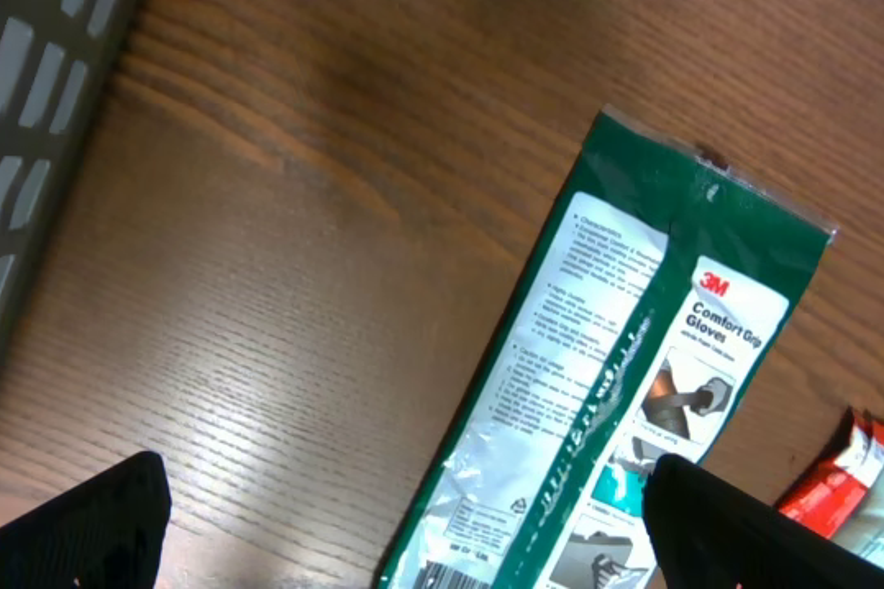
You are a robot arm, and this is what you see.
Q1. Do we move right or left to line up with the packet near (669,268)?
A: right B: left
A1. A

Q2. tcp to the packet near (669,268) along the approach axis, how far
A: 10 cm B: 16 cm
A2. B

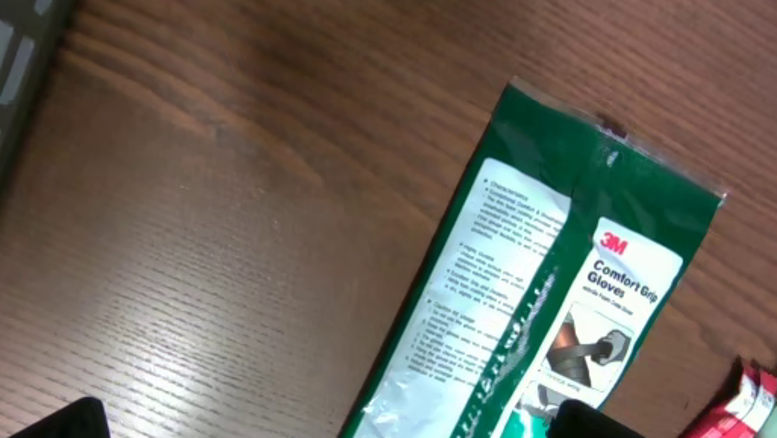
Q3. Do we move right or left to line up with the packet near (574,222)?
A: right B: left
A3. A

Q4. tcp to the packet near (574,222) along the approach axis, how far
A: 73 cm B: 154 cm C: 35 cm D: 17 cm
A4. D

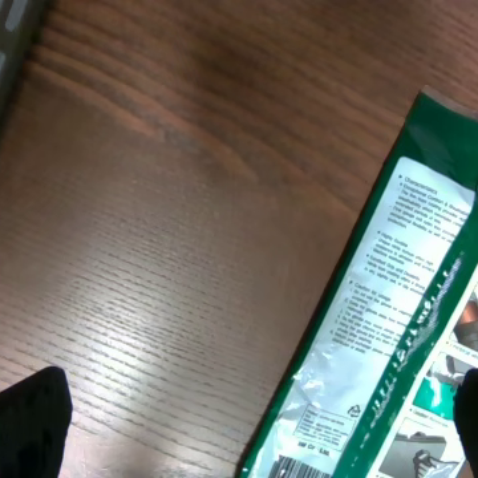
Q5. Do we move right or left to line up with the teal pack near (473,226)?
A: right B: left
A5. A

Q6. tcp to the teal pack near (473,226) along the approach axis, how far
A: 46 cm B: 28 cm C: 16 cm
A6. C

